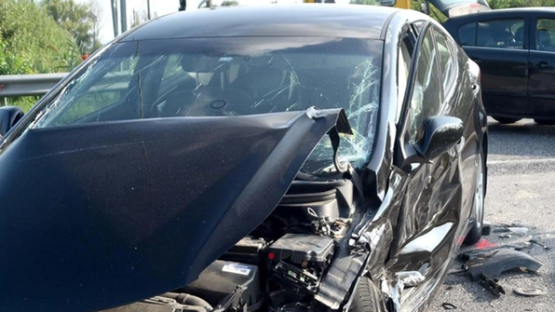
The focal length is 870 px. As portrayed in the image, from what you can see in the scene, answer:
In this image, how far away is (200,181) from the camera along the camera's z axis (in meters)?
2.85

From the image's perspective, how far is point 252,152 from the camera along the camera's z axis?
293 cm

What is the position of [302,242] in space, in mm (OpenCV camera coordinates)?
(82, 283, 2833)

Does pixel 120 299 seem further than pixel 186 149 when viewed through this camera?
No

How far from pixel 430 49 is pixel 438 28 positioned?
54 cm

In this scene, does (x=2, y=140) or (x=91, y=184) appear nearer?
(x=91, y=184)

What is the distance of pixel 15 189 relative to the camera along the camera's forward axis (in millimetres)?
3032

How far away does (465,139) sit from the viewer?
490 cm

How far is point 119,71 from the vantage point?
14.0 feet

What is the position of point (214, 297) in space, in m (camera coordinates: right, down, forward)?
(-0.19, 0.42, 2.61)

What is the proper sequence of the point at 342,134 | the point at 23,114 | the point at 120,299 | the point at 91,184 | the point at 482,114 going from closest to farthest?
1. the point at 120,299
2. the point at 91,184
3. the point at 342,134
4. the point at 23,114
5. the point at 482,114

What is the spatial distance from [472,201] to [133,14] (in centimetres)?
813

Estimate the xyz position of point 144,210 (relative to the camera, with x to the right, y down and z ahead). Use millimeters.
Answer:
(-418, 174, 2779)

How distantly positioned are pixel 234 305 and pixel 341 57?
1.76m

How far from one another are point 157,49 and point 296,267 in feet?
6.24

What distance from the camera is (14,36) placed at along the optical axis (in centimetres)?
1912

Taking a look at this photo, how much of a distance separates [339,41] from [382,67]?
291mm

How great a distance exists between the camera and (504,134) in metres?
10.8

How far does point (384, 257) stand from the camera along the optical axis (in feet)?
10.8

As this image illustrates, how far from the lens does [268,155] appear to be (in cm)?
290

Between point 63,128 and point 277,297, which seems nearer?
point 277,297

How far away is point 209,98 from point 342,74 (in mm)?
614

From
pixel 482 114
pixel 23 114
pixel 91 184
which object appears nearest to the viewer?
pixel 91 184
